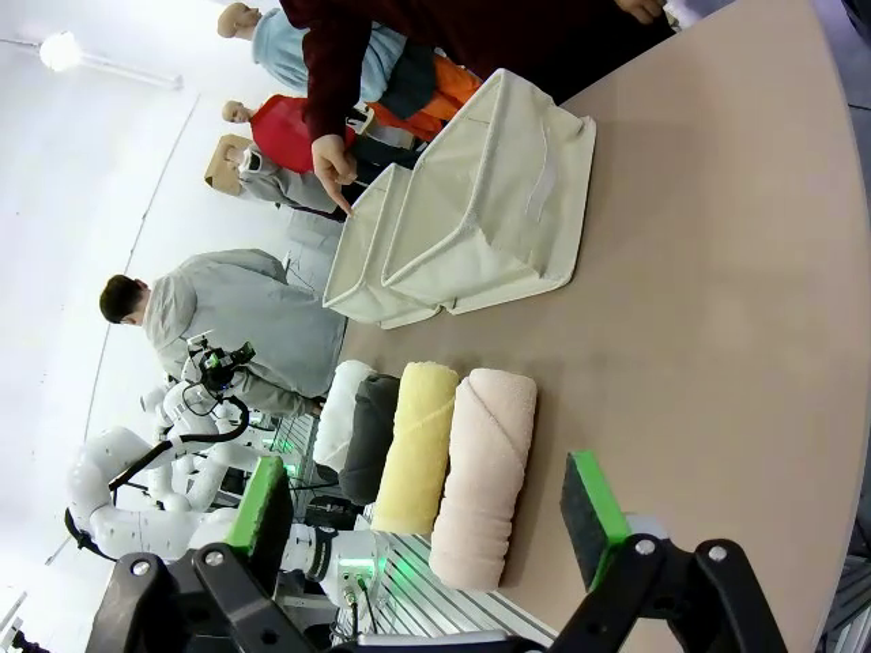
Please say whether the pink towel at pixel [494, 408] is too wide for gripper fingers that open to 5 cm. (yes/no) Yes.
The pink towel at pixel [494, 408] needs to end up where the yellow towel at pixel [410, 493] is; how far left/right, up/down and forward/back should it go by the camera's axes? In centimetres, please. Left 8.6 cm; down 12.2 cm; forward 11.9 cm.
